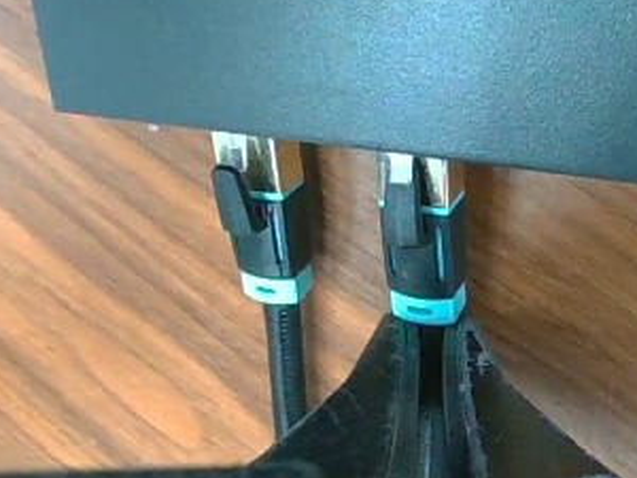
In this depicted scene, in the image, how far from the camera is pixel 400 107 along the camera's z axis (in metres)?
0.11

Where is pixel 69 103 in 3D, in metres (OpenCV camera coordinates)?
(-0.039, -0.021, 0.137)

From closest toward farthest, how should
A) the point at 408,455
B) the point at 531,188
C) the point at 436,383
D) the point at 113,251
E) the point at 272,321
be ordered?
the point at 408,455 → the point at 436,383 → the point at 531,188 → the point at 272,321 → the point at 113,251

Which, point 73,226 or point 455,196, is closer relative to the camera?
point 455,196

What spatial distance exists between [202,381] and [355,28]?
10.3 cm

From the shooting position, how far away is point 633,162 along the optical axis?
0.10m

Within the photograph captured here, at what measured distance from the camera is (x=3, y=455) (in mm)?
237

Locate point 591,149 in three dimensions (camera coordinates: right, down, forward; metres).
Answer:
(0.034, -0.011, 0.100)

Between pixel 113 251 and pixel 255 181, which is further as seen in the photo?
pixel 113 251

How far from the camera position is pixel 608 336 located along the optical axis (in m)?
0.14

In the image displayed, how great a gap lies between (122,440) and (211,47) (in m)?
0.12

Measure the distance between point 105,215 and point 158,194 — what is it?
0.02m

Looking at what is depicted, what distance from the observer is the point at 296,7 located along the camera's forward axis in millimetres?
110

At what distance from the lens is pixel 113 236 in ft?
0.59

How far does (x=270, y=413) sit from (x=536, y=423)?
0.10 meters

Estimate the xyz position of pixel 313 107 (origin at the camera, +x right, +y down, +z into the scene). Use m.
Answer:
(-0.001, -0.018, 0.116)

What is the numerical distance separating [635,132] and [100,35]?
79 millimetres

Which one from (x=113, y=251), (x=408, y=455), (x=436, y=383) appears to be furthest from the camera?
(x=113, y=251)

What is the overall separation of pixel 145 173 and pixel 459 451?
4.04 inches

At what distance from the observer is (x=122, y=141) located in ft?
0.55

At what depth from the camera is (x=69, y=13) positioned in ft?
0.42

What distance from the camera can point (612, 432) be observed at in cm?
14.3
